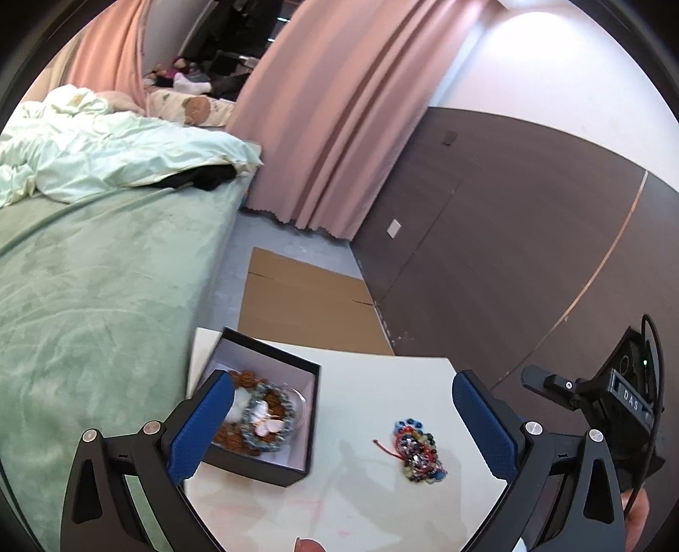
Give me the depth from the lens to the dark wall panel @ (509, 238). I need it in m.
~0.736 m
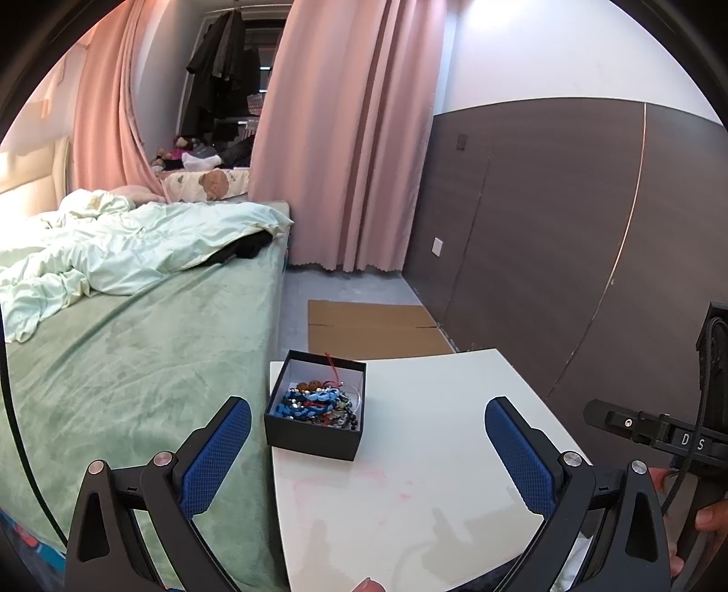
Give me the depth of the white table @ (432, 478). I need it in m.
~0.280 m
